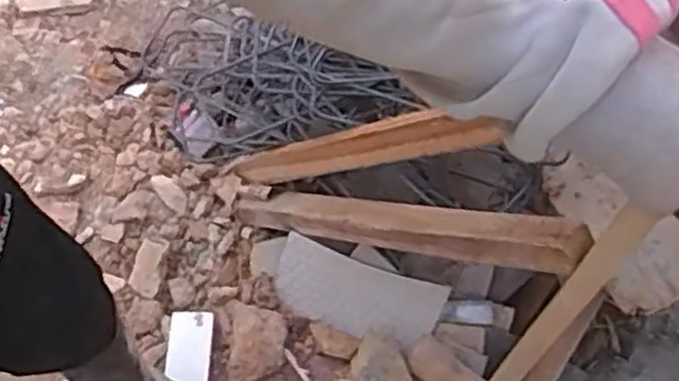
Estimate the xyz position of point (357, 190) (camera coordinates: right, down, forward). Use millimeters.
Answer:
(32, 1, 1306)

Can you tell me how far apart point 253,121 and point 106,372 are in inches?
22.22

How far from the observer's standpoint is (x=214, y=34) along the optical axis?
62.79 inches

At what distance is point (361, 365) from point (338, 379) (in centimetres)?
4.6

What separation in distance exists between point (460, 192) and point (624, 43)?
100.0 cm

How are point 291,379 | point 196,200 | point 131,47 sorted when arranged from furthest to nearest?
point 131,47
point 196,200
point 291,379

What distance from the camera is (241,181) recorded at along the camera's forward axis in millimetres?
1437

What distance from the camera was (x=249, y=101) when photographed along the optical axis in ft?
4.742

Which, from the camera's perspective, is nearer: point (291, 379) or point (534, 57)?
point (534, 57)

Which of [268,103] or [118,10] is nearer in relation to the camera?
[268,103]

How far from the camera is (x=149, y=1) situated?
1.738 metres

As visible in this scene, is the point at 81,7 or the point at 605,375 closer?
the point at 605,375

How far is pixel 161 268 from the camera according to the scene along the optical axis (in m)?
1.370

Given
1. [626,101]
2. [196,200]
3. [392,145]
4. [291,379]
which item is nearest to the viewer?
[626,101]

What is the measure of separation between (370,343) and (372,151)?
342 millimetres

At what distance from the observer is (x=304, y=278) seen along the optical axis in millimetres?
1340

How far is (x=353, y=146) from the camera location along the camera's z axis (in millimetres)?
1169

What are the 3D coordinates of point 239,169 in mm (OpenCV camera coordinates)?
(-189, -40, 1438)

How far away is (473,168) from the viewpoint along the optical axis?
1.271 meters

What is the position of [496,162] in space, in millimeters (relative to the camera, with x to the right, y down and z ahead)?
(263, -47, 1265)

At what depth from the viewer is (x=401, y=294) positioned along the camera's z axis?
50.38 inches

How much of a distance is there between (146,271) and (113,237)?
0.305 ft

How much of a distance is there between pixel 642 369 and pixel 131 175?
0.988 metres
